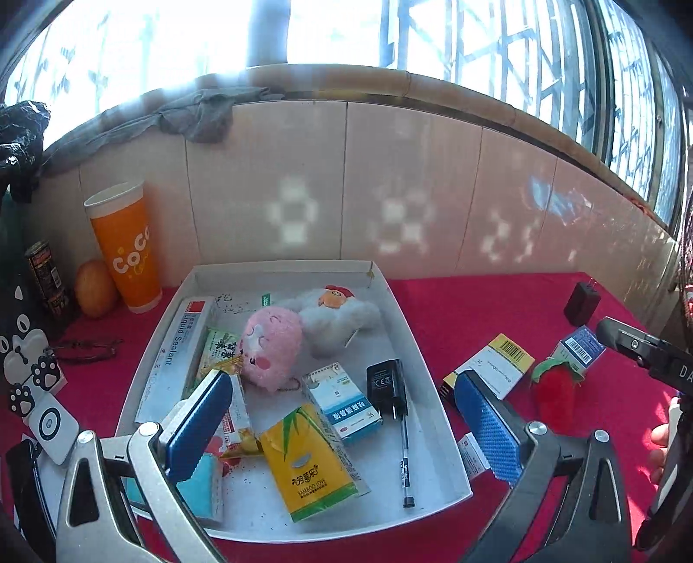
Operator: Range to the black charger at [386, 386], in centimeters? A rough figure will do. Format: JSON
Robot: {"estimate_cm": 21}
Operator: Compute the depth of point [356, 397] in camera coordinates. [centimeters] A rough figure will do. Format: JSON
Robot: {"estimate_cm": 20}
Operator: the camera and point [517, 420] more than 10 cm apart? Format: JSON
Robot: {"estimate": false}
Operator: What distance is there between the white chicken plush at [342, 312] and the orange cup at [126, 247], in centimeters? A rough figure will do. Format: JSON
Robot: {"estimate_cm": 27}
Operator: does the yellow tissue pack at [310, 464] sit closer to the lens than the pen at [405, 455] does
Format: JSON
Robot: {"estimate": true}
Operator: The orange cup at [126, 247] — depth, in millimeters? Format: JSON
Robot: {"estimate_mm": 236}
